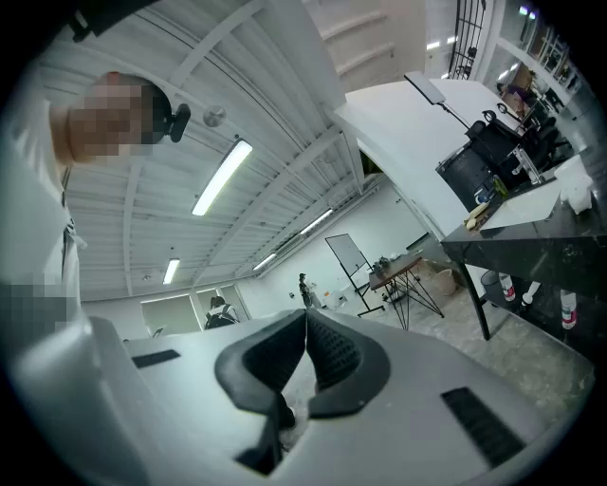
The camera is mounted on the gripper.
Prompt: Between the spot at pixel 333,223 and the spot at pixel 188,217, which is nearer the lens? Tell me briefly.
Response: Closer: the spot at pixel 188,217

Prompt: Distance of the spot at pixel 267,208 from the lens? [m] Roughly is fine. Tell me briefly.
Response: I'd estimate 3.2 m.

Prompt: For the log: distance between the spot at pixel 271,245 and the spot at pixel 355,180? [m] Roughly is fine. Tell me briefly.
Response: Approximately 3.2 m.

Prompt: What's the range from the camera to the spot at pixel 355,180? [m] Roughly is fine. Tell me briefly.
Response: Looks like 3.8 m.

Prompt: Identify the one closer to the camera: the spot at pixel 271,245 or the spot at pixel 316,143. Tell me briefly.
Response: It's the spot at pixel 316,143.

